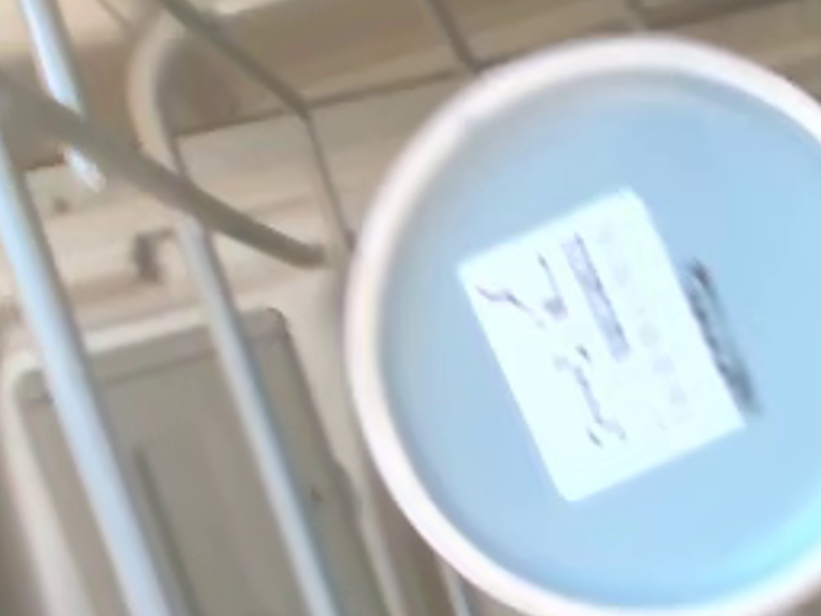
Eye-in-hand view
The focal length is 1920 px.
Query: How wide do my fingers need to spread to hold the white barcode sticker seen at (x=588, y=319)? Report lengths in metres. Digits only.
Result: 0.026
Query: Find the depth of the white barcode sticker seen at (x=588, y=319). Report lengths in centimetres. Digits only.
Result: 25.6
